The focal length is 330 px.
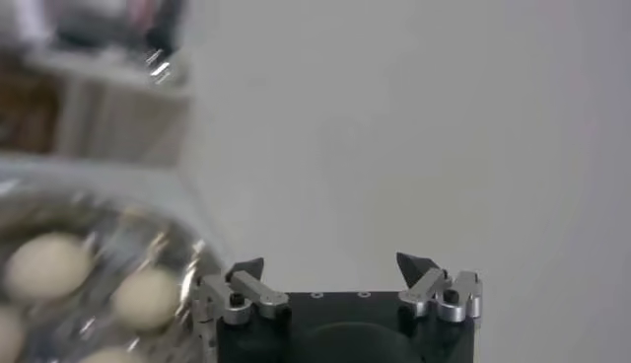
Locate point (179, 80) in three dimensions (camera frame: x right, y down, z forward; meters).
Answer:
(-0.391, -0.303, 0.915)

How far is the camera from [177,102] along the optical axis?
0.962m

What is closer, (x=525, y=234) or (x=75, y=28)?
(x=525, y=234)

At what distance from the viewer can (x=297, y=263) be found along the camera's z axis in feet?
2.098

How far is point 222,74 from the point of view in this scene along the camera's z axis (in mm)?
821

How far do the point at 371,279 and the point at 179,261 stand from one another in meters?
0.292

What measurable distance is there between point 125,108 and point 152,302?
1069 millimetres

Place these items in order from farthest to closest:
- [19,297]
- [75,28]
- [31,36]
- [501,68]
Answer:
[75,28]
[31,36]
[501,68]
[19,297]

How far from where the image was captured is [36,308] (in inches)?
13.57

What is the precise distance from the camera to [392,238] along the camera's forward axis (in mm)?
504

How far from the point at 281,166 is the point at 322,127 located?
0.128 metres

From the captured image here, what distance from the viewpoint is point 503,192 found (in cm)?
41.2

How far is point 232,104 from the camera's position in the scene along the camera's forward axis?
0.793m

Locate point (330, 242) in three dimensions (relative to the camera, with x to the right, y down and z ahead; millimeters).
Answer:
(23, 98, 586)

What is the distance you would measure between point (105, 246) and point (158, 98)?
742mm

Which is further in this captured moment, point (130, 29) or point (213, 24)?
point (130, 29)

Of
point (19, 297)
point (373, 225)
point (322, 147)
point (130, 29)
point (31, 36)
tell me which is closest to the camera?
point (19, 297)

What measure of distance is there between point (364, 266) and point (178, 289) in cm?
28.4

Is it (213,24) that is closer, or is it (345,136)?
(345,136)

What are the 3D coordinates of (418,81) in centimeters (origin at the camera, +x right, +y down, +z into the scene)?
(15.4, -16.3, 49.7)

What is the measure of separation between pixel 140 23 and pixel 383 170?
97.9cm

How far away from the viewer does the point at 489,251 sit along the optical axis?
414mm

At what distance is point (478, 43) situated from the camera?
0.451 metres
